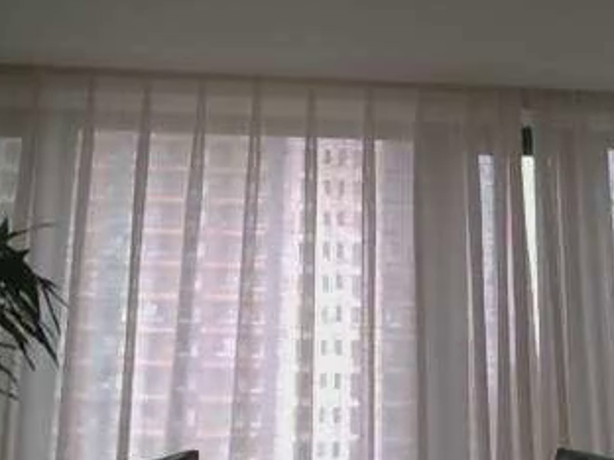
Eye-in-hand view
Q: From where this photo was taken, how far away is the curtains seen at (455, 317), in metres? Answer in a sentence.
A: From the viewpoint of this photo, the curtains seen at (455, 317) is 2.479 m away.
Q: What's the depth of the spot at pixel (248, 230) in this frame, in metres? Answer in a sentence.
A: From where the picture was taken, the spot at pixel (248, 230) is about 2.534 m away.
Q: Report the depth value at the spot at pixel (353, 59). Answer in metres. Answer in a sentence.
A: Measured from the camera, the spot at pixel (353, 59) is 2.393 m away.
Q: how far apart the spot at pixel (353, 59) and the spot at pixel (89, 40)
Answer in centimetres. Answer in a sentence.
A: A straight line from the spot at pixel (353, 59) to the spot at pixel (89, 40) would be 77.6 cm long.
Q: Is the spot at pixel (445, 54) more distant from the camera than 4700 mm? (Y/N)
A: N
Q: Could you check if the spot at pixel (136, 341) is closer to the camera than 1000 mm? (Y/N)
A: N
